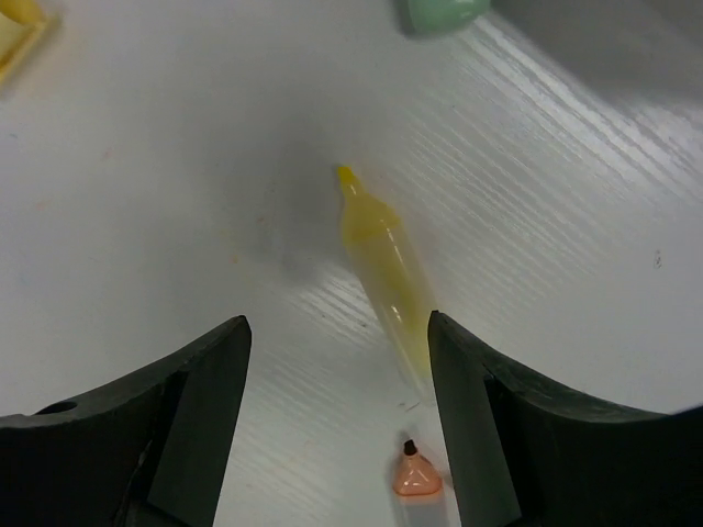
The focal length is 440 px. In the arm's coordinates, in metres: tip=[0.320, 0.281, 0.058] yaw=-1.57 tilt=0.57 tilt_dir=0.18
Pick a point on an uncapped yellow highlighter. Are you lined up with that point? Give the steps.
Uncapped yellow highlighter: pixel (382, 258)
Going straight down, the gripper lands at: (350, 288)
Gap right in the picture ≈ 0.014 m
Gap up in the picture ≈ 0.017 m
Picture right, in the arm's axes = (cos(yaw), sin(yaw)) = (cos(-1.57), sin(-1.57)) = (0.001, -1.000)
Picture up, in the arm's axes = (-sin(yaw), cos(yaw)) = (1.000, 0.001)
Move = gap right × picture right + gap up × picture up = 0.014 × (0.001, -1.000) + 0.017 × (1.000, 0.001) = (0.017, -0.014) m
New position = tip + move = (0.320, 0.281) + (0.017, -0.014) = (0.337, 0.267) m
Length of the move = √(0.017² + (-0.014)²) = 0.022 m
Lined up (within 0.02 m)? 0.022 ≥ 0.02, so no
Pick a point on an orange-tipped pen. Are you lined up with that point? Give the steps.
Orange-tipped pen: pixel (415, 474)
Going straight down, the gripper lands at: (350, 288)
Gap right in the picture ≈ 0.030 m
Gap up in the picture ≈ -0.089 m
Picture right, in the arm's axes = (cos(yaw), sin(yaw)) = (cos(-1.57), sin(-1.57)) = (0.001, -1.000)
Picture up, in the arm's axes = (-sin(yaw), cos(yaw)) = (1.000, 0.001)
Move = gap right × picture right + gap up × picture up = 0.030 × (0.001, -1.000) + (-0.089) × (1.000, 0.001) = (-0.089, -0.030) m
New position = tip + move = (0.320, 0.281) + (-0.089, -0.030) = (0.231, 0.251) m
Length of the move = √((-0.089)² + (-0.030)²) = 0.094 m
Lined up (within 0.02 m)? 0.094 ≥ 0.02, so no
